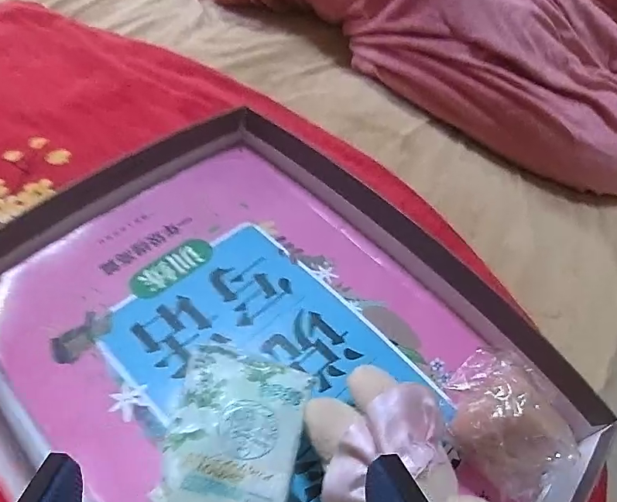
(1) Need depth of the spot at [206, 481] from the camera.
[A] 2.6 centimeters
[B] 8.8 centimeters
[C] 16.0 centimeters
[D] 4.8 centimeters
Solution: C
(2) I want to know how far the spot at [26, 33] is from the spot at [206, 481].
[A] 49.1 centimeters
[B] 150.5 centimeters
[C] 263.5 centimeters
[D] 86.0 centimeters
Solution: A
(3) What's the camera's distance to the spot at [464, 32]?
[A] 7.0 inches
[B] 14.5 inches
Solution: B
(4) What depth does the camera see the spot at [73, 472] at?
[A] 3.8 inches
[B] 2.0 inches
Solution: A
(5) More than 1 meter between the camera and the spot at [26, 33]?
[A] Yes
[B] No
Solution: B
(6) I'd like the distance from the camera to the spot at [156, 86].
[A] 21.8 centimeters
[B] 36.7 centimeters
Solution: B
